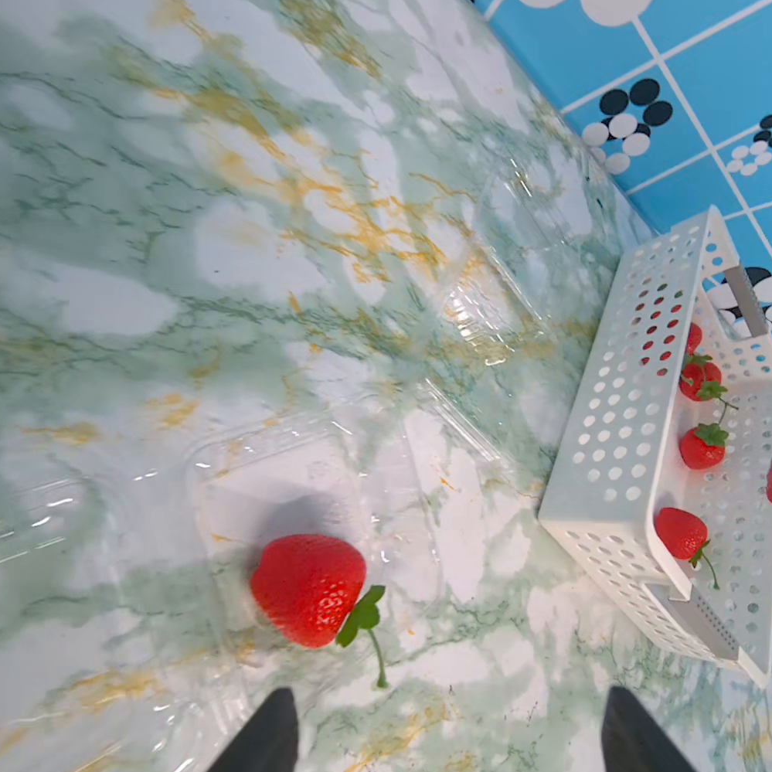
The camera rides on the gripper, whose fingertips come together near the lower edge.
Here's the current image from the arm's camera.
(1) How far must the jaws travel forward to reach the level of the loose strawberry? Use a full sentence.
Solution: Depth-wise, along the approach, the loose strawberry lies in front of the fingers by 8.8 cm.
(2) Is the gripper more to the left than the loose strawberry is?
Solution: nope
